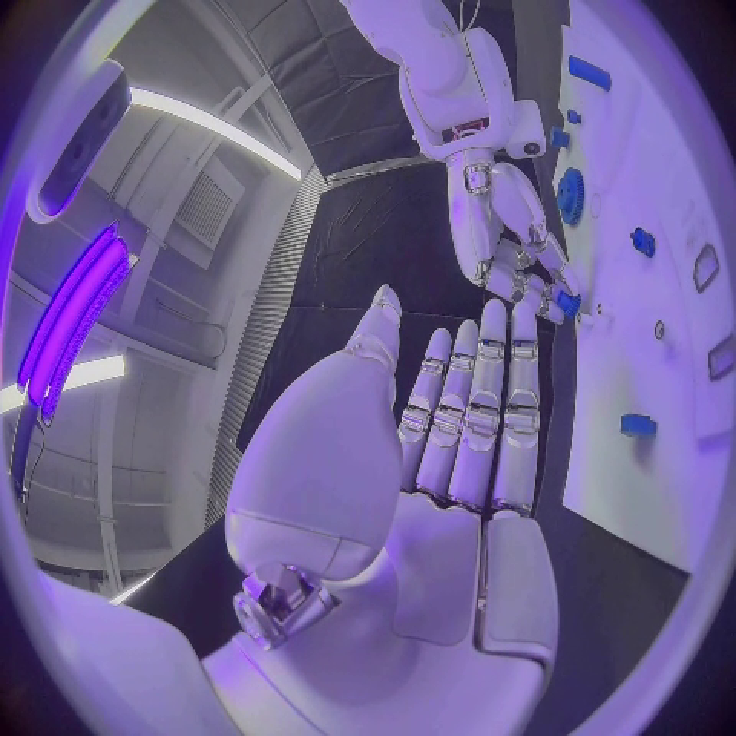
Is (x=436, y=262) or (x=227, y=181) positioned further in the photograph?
(x=227, y=181)

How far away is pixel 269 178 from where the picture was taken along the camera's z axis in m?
1.694

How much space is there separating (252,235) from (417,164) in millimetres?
1471

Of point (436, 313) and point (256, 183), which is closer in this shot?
point (436, 313)

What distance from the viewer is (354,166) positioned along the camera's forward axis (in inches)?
44.42

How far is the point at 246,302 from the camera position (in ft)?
4.665

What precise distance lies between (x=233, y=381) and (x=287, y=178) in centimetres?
161.2

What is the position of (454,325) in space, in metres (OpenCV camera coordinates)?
(0.297, -0.124, 0.696)

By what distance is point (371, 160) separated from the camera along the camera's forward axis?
3.513ft

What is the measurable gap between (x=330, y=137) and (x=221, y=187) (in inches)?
45.59

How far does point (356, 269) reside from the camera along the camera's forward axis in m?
0.975

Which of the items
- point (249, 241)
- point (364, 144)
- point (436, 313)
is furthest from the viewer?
point (249, 241)

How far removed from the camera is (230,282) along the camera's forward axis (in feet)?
4.885

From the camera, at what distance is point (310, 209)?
4.382 ft

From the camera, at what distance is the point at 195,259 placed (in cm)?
130.3

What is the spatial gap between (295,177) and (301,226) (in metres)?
0.664

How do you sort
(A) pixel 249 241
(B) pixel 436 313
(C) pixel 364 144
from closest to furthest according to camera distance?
1. (B) pixel 436 313
2. (C) pixel 364 144
3. (A) pixel 249 241

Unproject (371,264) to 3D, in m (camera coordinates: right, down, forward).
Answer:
(0.005, -0.397, 0.934)

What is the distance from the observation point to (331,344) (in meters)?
0.944

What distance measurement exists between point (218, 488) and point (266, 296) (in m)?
1.152

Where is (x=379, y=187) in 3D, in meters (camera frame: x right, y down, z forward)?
(0.051, -0.847, 1.041)

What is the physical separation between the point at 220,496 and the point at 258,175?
2.377 meters

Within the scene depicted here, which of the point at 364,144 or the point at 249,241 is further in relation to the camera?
the point at 249,241
